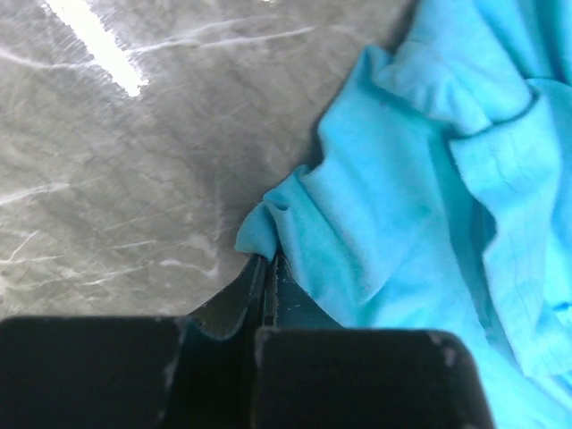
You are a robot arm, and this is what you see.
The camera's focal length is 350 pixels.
<question>Report the depth value at point (92, 304).
[A] 52.5 cm
[B] 15.0 cm
[C] 98.2 cm
[D] 28.0 cm</question>
<answer>[B]</answer>
<question>closer one? point (519, 295) / point (129, 47)
[A] point (129, 47)
[B] point (519, 295)</question>
<answer>[A]</answer>
<question>What's the distance between point (491, 193) and point (317, 50)?
[A] 2.6 cm
[B] 8.3 cm
[C] 4.7 cm</question>
<answer>[B]</answer>
<question>As seen in the photo, which lies farther from the camera: point (179, 280) or point (317, 50)?
[A] point (317, 50)
[B] point (179, 280)</question>
<answer>[B]</answer>
<question>Checking: how far is point (491, 193) from my camera right now?
[A] 20.8 cm
[B] 32.8 cm
[C] 13.2 cm</question>
<answer>[C]</answer>
<question>Judge whether point (383, 294) lies more than 40 cm away from the camera.
[A] Yes
[B] No</question>
<answer>[B]</answer>
<question>Q: distance between point (129, 47) and point (179, 280)?
[A] 14.5 cm
[B] 23.1 cm
[C] 9.2 cm
[D] 36.7 cm</question>
<answer>[C]</answer>
